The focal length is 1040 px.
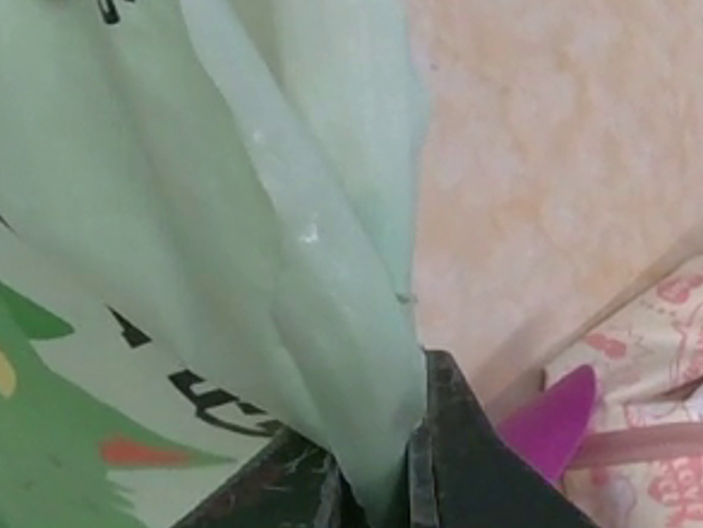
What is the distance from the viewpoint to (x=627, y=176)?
575 millimetres

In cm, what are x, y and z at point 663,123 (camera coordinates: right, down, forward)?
(18.3, -8.2, 59.3)

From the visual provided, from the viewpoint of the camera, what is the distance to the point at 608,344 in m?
0.540

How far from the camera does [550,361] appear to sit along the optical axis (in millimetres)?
540

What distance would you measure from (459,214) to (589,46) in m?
0.133

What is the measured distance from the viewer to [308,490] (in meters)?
0.094

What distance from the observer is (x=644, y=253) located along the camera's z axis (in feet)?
1.921

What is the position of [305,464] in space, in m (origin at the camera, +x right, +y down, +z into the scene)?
(-0.004, 0.019, 0.101)

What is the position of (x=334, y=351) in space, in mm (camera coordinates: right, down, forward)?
(-1, 9, 107)

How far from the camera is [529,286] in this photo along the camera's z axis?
530 millimetres

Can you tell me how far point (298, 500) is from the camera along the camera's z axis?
9.2 cm

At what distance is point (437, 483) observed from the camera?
0.095 m

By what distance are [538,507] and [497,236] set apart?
0.434m

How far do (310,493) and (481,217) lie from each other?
424 mm

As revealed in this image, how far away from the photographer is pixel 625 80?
0.571 metres

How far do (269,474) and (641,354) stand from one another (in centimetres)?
46.1
